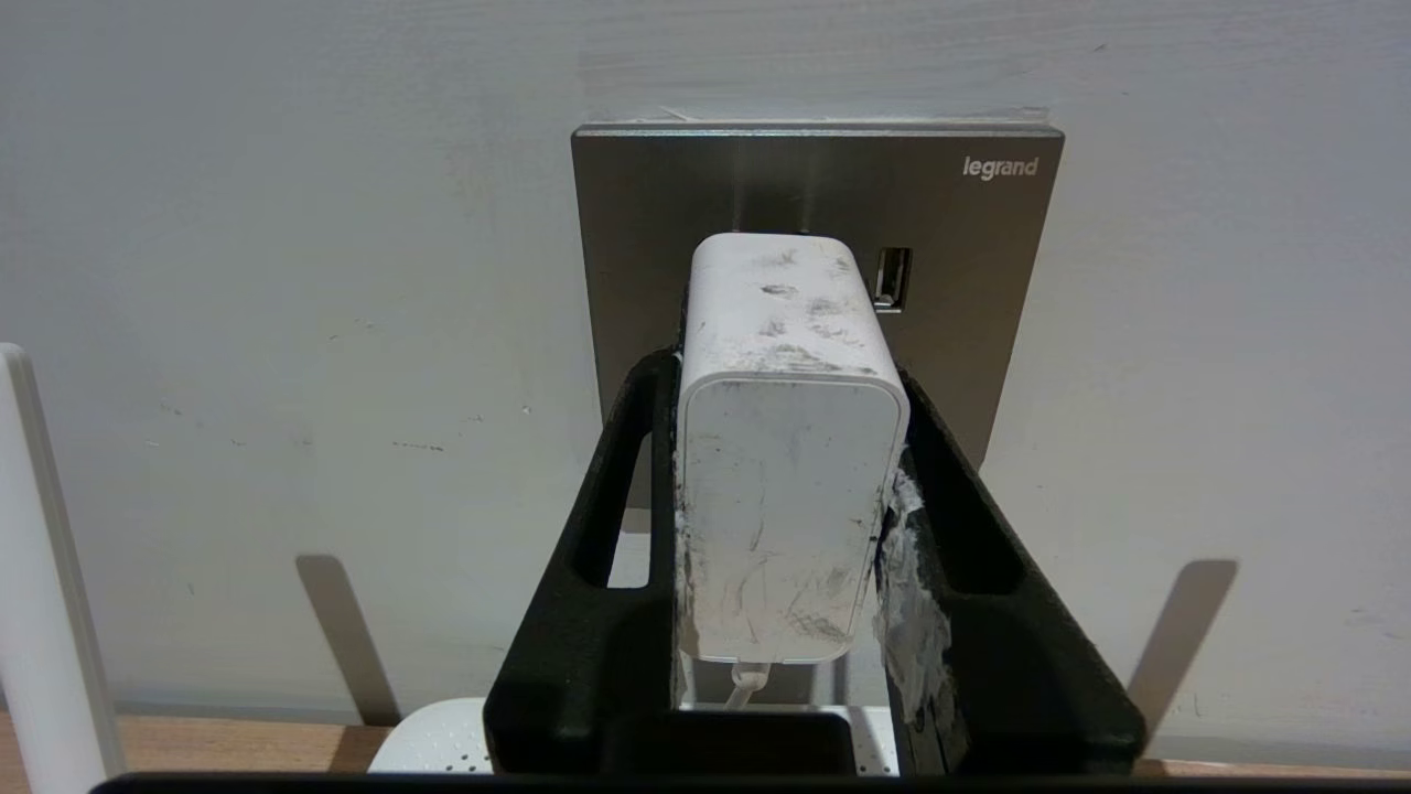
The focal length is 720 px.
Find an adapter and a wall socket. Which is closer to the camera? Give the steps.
Adapter: pixel (789, 486), depth ≈ 9.8 cm
Wall socket: pixel (969, 233), depth ≈ 12.8 cm
Comparison: 9.8 < 12.8
Closer: adapter
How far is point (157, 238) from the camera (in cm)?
14.7
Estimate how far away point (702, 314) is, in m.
0.10
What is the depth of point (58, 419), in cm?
17.2
